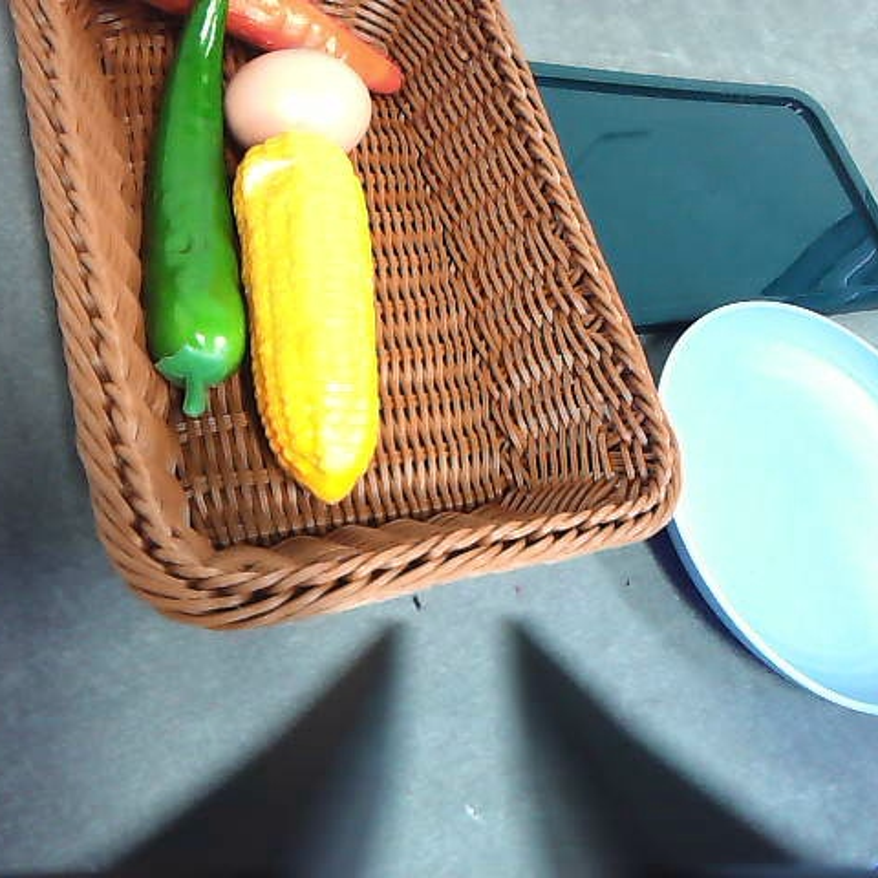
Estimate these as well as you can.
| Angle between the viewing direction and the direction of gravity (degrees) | 34 |
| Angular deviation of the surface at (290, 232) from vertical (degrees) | 61 |
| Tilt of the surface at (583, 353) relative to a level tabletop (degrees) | 55 |
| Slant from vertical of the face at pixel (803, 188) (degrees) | 90 |
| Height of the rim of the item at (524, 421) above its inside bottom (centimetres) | 5.5 |
